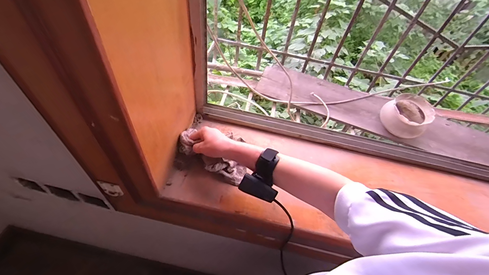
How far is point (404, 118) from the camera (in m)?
0.80
